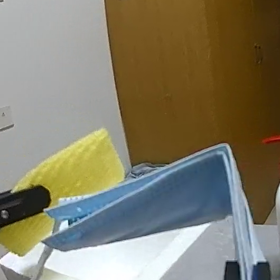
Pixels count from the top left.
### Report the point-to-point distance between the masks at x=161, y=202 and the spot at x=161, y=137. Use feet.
5.1

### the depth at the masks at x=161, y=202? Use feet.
0.4

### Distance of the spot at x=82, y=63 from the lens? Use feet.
5.2

